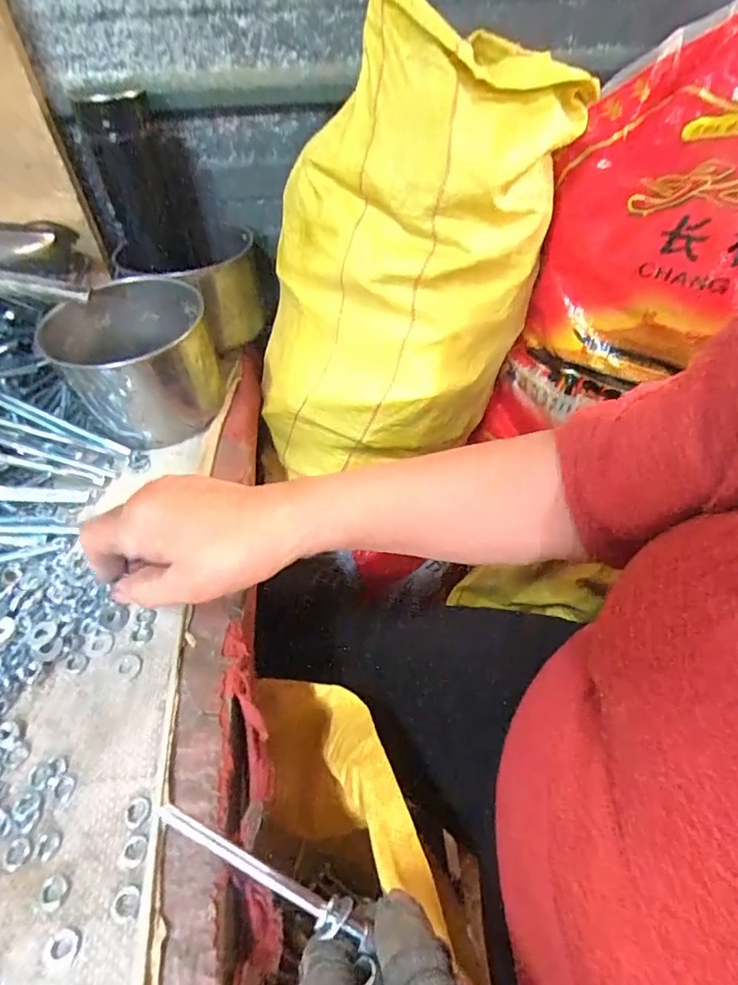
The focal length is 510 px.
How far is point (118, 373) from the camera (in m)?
0.414
